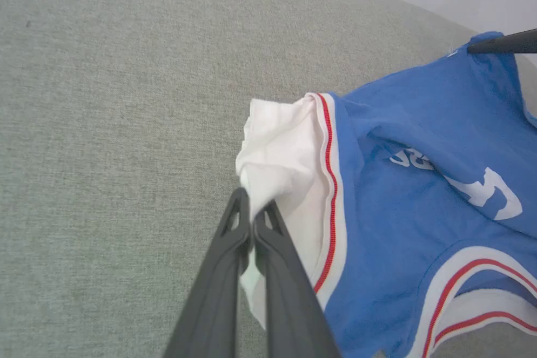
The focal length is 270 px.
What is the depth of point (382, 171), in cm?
20.8
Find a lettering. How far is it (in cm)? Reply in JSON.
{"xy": [489, 190], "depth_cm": 22.3}
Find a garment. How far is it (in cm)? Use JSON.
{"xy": [430, 147], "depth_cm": 20.1}
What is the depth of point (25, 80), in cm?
14.8
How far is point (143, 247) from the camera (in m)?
0.140
